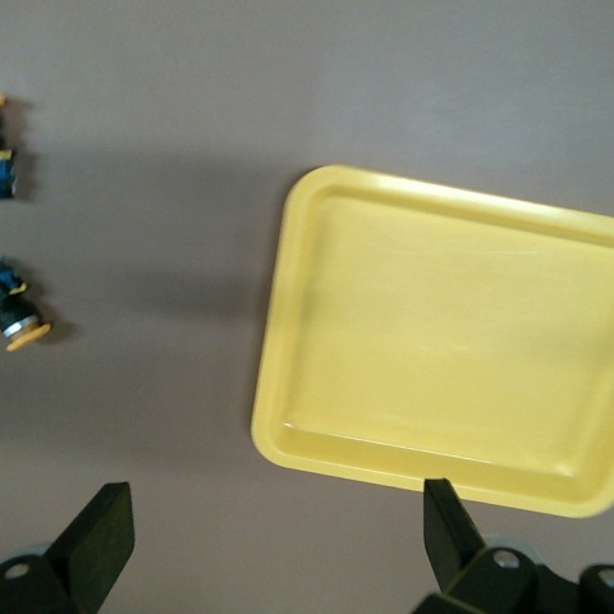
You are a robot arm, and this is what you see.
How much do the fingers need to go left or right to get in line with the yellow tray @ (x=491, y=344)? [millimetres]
From here, 170 mm to the right.

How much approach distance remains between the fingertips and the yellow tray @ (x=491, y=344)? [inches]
Roughly 10.4 in ahead of the tips.

